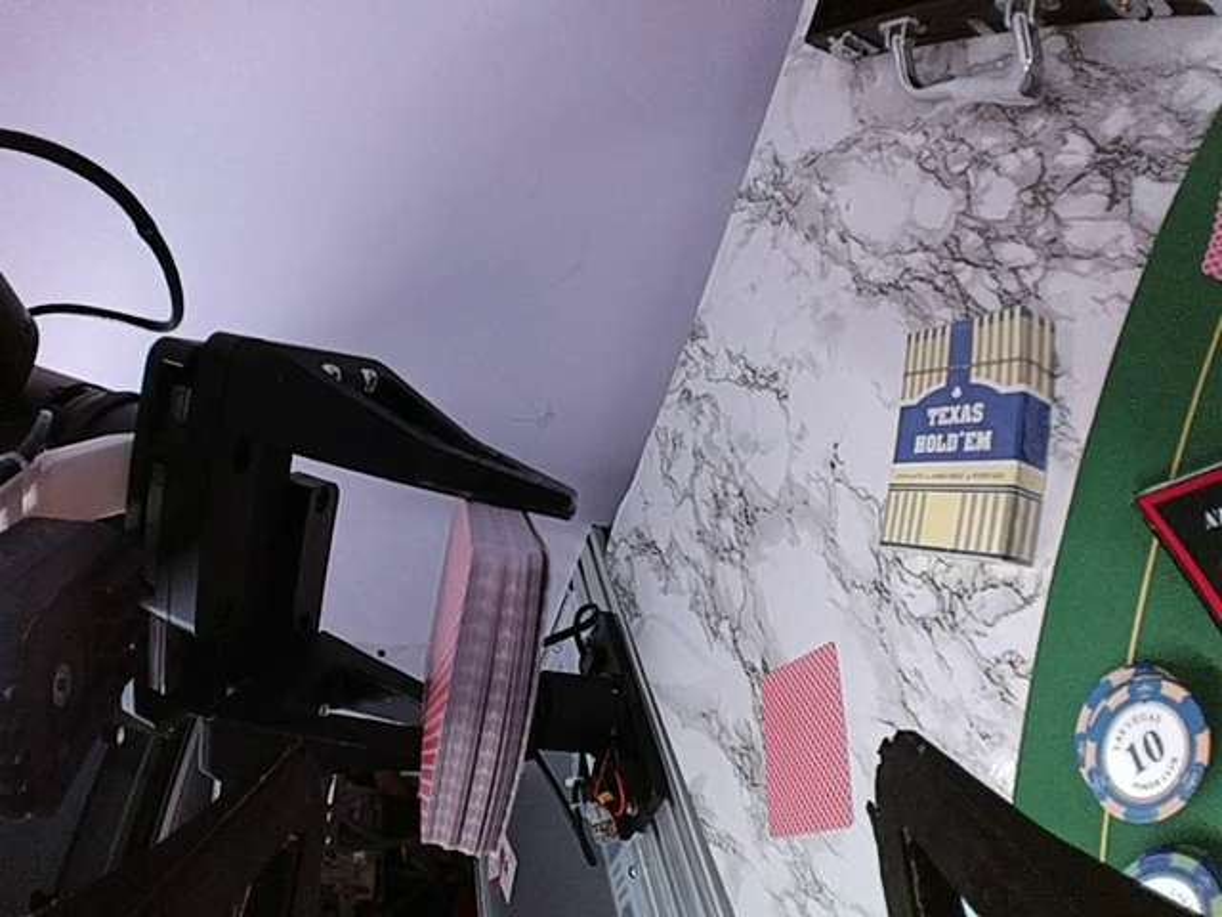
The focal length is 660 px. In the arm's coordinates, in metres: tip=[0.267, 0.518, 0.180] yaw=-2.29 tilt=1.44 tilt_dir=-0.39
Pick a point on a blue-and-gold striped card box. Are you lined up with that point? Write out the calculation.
Blue-and-gold striped card box: at (965, 495)
Where the gripper would land if lowered vertically: (602, 787)
Gap right in the image ≈ -0.004 m
Gap up in the image ≈ 0.104 m
Image right, in the arm's axes = (cos(yaw), sin(yaw)) = (cos(-2.29), sin(-2.29)) = (-0.659, -0.752)
Image up, in the arm's axes = (-sin(yaw), cos(yaw)) = (0.752, -0.659)
Move = gap right × image right + gap up × image up = -0.004 × (-0.659, -0.752) + 0.104 × (0.752, -0.659) = (0.081, -0.066) m
Target = tip + move = (0.267, 0.518) + (0.081, -0.066) = (0.348, 0.452) m
Distance to move = √(0.081² + (-0.066)²) = 0.104 m
Lined up (within 0.02 m)? 0.104 ≥ 0.02, so no
